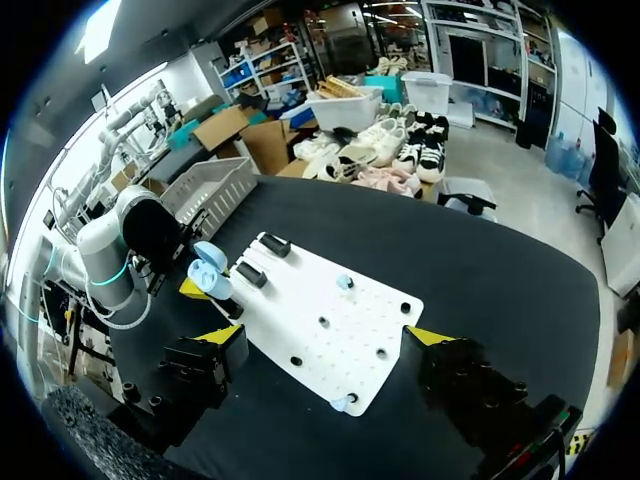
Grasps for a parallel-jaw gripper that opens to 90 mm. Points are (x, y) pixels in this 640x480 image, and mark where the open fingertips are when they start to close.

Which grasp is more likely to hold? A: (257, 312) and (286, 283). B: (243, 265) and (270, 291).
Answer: B

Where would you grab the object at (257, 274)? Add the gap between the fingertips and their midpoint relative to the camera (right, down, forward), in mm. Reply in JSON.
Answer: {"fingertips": [[247, 288], [263, 267]], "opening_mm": 42, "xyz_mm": [-107, 42, 314]}

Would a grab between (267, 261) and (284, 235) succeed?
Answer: Yes

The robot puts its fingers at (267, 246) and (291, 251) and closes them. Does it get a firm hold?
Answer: No

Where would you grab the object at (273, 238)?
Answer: [[270, 258], [286, 239]]

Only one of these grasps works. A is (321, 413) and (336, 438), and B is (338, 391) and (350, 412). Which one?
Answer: B

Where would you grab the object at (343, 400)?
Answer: [[340, 387], [354, 414]]

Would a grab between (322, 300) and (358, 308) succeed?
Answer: No

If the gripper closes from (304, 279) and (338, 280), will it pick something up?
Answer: No

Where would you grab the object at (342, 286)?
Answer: [[332, 286], [358, 290]]

